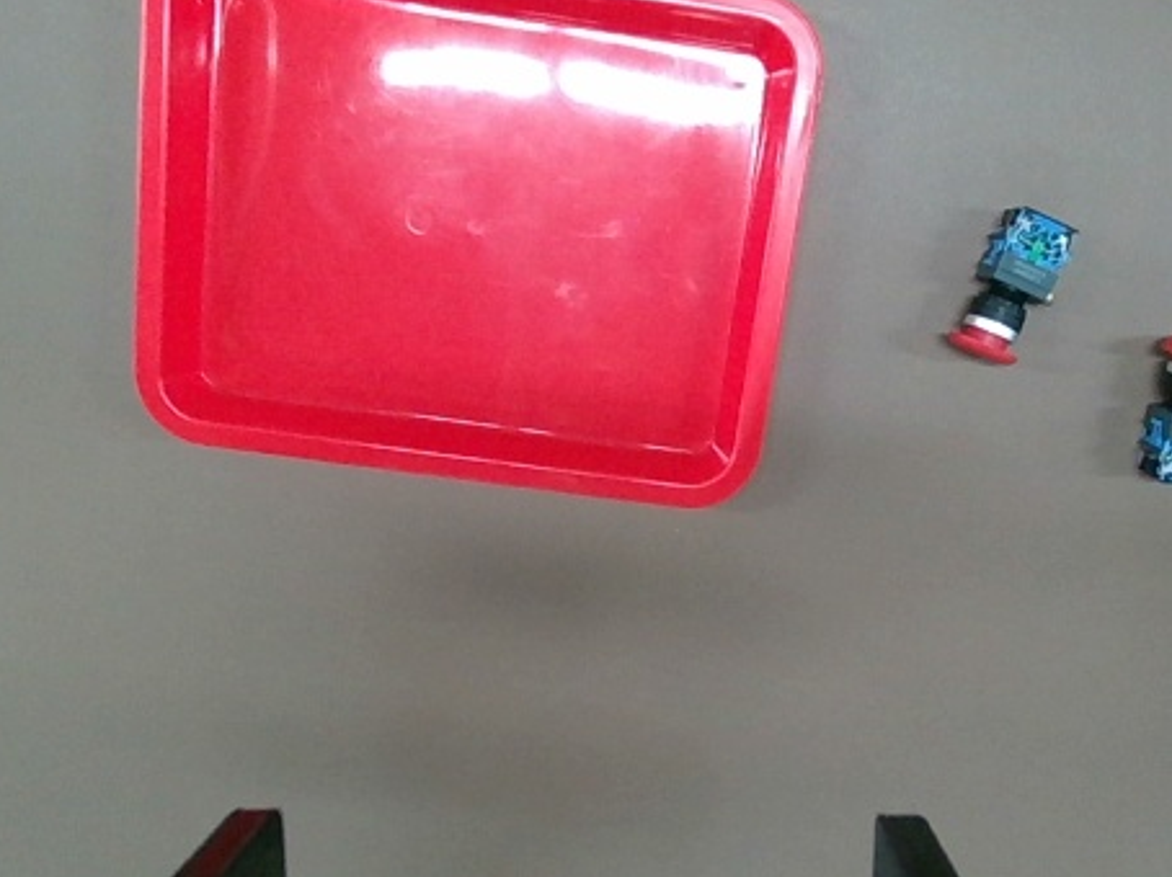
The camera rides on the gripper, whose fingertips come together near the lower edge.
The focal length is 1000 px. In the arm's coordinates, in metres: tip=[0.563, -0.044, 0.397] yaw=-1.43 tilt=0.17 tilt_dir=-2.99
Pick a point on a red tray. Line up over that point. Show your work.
Red tray: at (468, 194)
Going straight down, the gripper lands at: (624, 383)
Gap right in the image ≈ -0.080 m
Gap up in the image ≈ 0.102 m
Image right, in the arm's axes = (cos(yaw), sin(yaw)) = (cos(-1.43), sin(-1.43)) = (0.140, -0.990)
Image up, in the arm's axes = (-sin(yaw), cos(yaw)) = (0.990, 0.140)
Move = gap right × image right + gap up × image up = -0.080 × (0.140, -0.990) + 0.102 × (0.990, 0.140) = (0.090, 0.093) m
New position = tip + move = (0.563, -0.044) + (0.090, 0.093) = (0.653, 0.049) m
Distance to move = √(0.090² + 0.093²) = 0.129 m
Lined up to begin with (within 0.02 m)? 0.129 ≥ 0.02, so no
